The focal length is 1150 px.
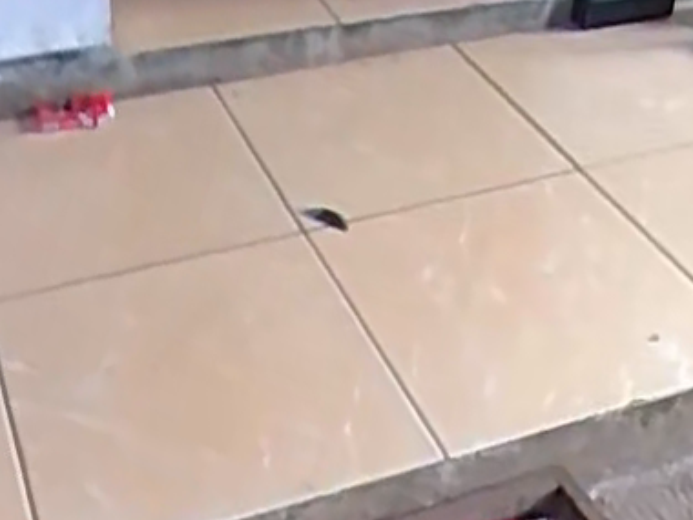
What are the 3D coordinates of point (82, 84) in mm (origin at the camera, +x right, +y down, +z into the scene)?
(-374, -248, 1602)

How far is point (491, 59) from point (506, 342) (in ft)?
1.534

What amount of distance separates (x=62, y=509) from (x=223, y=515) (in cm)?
15.6

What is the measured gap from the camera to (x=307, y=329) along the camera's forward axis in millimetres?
1342

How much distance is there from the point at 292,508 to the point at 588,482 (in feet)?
1.127

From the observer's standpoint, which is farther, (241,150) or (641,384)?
(241,150)

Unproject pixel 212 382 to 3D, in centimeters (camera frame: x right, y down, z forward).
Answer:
(-14.8, 13.4, 126.3)

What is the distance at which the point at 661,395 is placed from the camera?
1.286 meters

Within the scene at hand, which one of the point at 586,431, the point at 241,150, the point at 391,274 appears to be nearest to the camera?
the point at 586,431

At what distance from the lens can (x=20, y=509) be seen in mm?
1094

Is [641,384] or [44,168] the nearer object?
[641,384]

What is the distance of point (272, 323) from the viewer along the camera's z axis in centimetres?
134.8

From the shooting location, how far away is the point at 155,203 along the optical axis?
157.9cm

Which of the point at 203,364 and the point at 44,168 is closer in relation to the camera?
the point at 203,364

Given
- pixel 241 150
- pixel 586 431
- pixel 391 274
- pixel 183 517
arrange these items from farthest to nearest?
1. pixel 241 150
2. pixel 391 274
3. pixel 586 431
4. pixel 183 517

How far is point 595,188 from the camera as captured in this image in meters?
1.586

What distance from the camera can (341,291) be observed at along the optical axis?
1.402 meters

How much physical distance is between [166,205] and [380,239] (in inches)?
12.55

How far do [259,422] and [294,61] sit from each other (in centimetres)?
75.1

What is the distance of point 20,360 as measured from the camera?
1252 millimetres

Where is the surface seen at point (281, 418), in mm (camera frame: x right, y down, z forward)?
(-69, 168, 1225)

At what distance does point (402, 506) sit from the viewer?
119.6 centimetres

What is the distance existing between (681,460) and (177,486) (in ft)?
1.864
